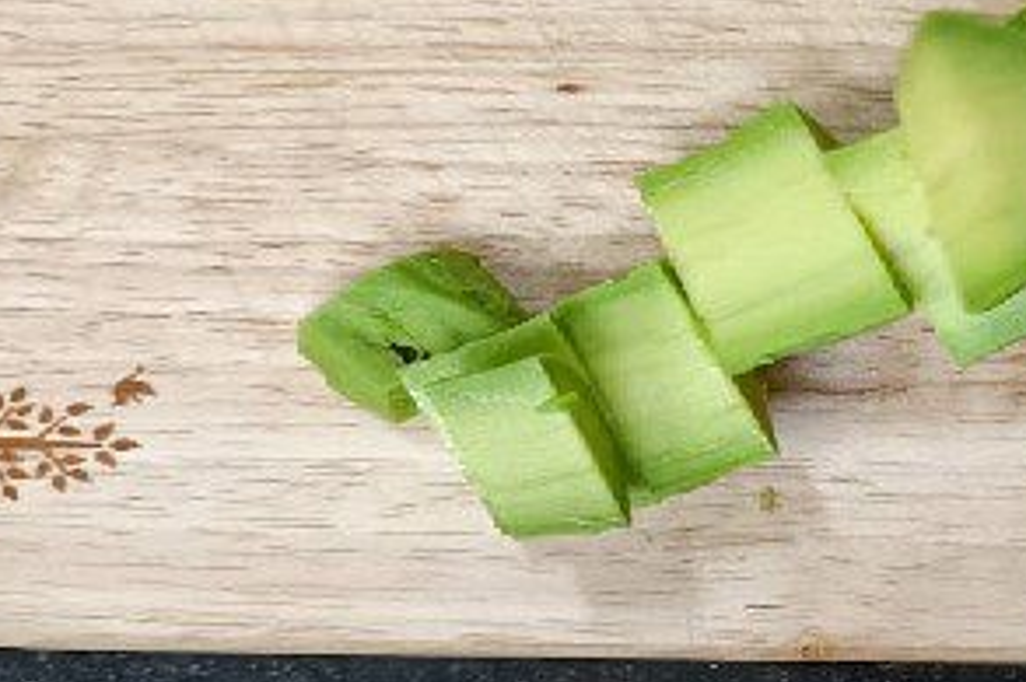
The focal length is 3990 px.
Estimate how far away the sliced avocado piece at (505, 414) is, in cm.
42.9
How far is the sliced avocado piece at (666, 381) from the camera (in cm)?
43.5
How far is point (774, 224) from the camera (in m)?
0.432
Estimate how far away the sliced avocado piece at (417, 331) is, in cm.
43.6
